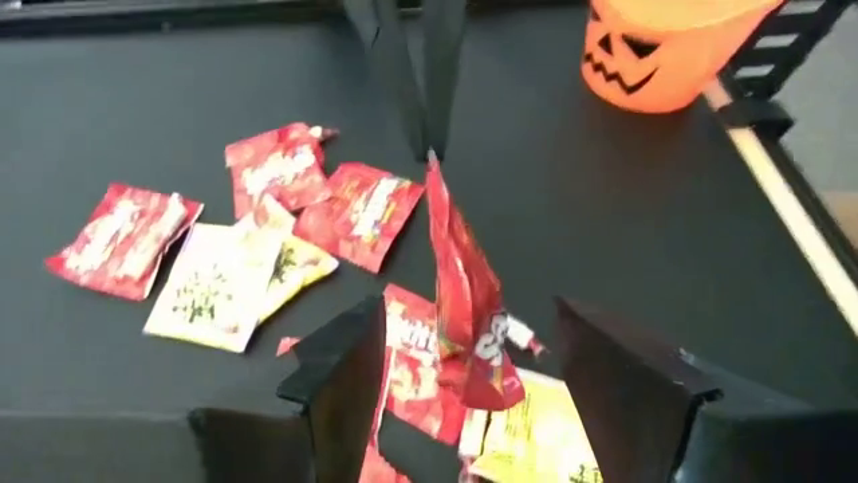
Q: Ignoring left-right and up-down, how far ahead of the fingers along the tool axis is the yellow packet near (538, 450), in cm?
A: 8.3 cm.
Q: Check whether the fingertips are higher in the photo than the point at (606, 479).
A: Yes.
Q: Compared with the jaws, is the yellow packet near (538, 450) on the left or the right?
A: Right.
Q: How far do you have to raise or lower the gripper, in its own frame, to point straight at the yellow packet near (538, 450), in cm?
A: Down: 12.6 cm.
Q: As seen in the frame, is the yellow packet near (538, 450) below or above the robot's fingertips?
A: Below.
